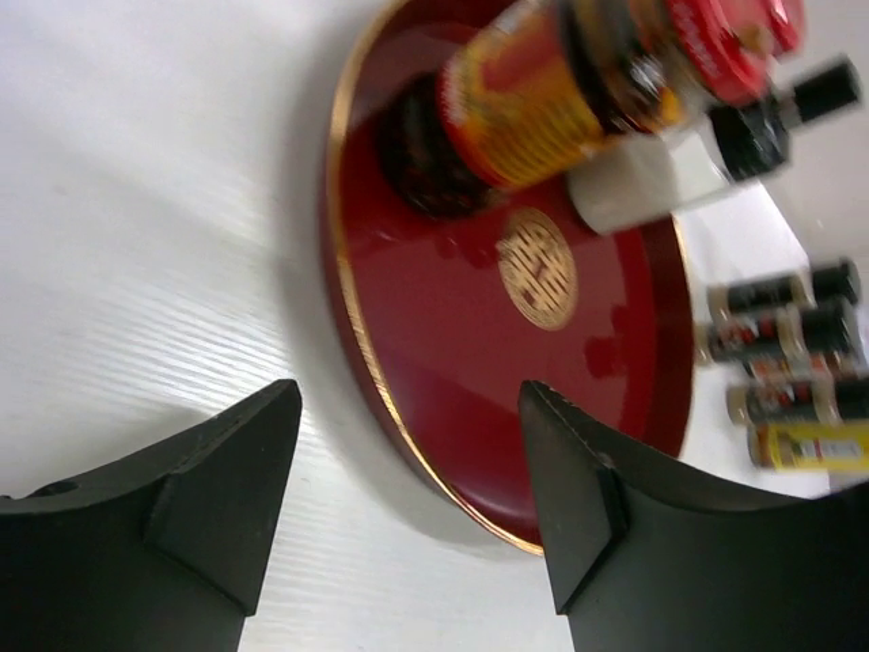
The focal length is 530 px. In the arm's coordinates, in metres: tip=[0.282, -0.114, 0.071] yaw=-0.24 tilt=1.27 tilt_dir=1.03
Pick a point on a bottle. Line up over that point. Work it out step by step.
Bottle: pixel (562, 78)
Going straight down, the gripper lands at: (301, 411)
Error right in the image: about 0.028 m
Error up in the image: about 0.096 m
Image right, in the arm's axes = (cos(yaw), sin(yaw)) = (cos(-0.24), sin(-0.24)) = (0.971, -0.238)
Image up, in the arm's axes = (-sin(yaw), cos(yaw)) = (0.238, 0.971)
Move = error right * image right + error up * image up = 0.028 * (0.971, -0.238) + 0.096 * (0.238, 0.971) = (0.050, 0.087) m
New position = tip + move = (0.282, -0.114) + (0.050, 0.087) = (0.332, -0.027) m
Length of the move = sqrt(0.050^2 + 0.087^2) = 0.100 m
Lined up before moving (within 0.02 m)? 0.100 >= 0.02, so no
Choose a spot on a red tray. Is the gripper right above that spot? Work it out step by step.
Red tray: pixel (456, 311)
Going straight down, the gripper lands at: (301, 411)
Error right in the image: about 0.076 m
Error up in the image: about 0.052 m
Image right, in the arm's axes = (cos(yaw), sin(yaw)) = (cos(-0.24), sin(-0.24)) = (0.971, -0.238)
Image up, in the arm's axes = (-sin(yaw), cos(yaw)) = (0.238, 0.971)
Move = error right * image right + error up * image up = 0.076 * (0.971, -0.238) + 0.052 * (0.238, 0.971) = (0.086, 0.032) m
New position = tip + move = (0.282, -0.114) + (0.086, 0.032) = (0.368, -0.082) m
Length of the move = sqrt(0.086^2 + 0.032^2) = 0.092 m
Lined up (within 0.02 m)? 0.092 >= 0.02, so no
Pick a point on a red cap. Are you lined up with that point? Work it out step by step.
Red cap: pixel (713, 27)
Going straight down, the gripper lands at: (301, 411)
Error right in the image: about 0.035 m
Error up in the image: about 0.090 m
Image right, in the arm's axes = (cos(yaw), sin(yaw)) = (cos(-0.24), sin(-0.24)) = (0.971, -0.238)
Image up, in the arm's axes = (-sin(yaw), cos(yaw)) = (0.238, 0.971)
Move = error right * image right + error up * image up = 0.035 * (0.971, -0.238) + 0.090 * (0.238, 0.971) = (0.055, 0.079) m
New position = tip + move = (0.282, -0.114) + (0.055, 0.079) = (0.337, -0.035) m
Length of the move = sqrt(0.055^2 + 0.079^2) = 0.096 m
Lined up (within 0.02 m)? 0.096 >= 0.02, so no
